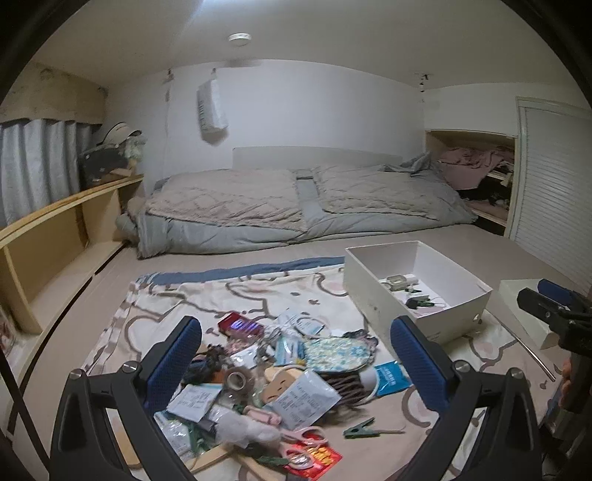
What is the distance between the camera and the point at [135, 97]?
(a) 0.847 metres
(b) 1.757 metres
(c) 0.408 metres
a
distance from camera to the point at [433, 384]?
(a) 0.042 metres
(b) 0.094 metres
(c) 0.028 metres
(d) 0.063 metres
d
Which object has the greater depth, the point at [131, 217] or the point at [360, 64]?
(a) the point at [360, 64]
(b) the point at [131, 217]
a
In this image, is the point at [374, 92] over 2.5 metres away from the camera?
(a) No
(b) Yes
a
